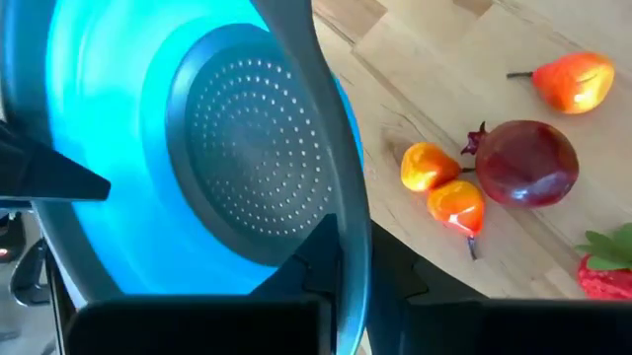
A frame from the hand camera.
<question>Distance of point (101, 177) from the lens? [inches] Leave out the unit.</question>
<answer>6.9</answer>
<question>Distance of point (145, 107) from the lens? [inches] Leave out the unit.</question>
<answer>6.8</answer>
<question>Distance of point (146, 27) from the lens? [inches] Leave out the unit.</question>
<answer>5.8</answer>
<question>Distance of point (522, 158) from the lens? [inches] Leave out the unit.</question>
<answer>6.2</answer>
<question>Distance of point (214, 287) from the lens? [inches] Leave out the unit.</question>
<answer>6.4</answer>
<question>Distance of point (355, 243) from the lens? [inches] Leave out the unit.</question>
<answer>3.1</answer>
